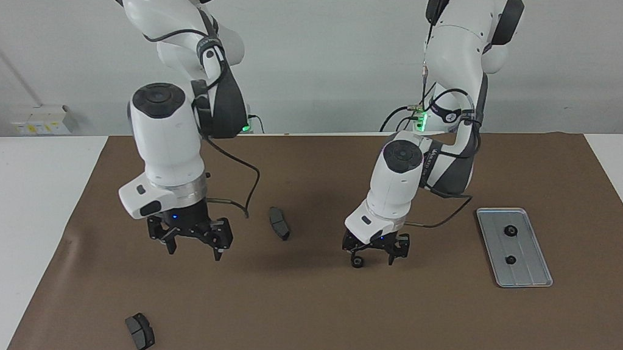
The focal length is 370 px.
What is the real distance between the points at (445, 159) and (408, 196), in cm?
10.2
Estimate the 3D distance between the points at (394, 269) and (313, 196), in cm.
31.8
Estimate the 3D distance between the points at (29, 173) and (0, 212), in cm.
14.2
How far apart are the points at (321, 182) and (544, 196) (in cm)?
66.0
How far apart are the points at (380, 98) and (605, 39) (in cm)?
104.3
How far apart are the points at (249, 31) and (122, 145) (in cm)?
75.9
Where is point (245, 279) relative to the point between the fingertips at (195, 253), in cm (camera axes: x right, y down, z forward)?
5.2, 9.0, 19.0
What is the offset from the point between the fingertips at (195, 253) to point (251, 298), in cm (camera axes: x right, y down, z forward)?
7.4, 12.9, 15.9
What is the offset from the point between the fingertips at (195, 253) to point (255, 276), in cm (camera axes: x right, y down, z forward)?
7.6, 8.3, 19.6
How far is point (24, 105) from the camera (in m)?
1.827
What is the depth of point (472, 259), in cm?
97.9
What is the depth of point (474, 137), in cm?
71.2
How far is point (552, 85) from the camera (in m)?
1.906
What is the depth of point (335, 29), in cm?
161.1
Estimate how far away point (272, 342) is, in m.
0.846
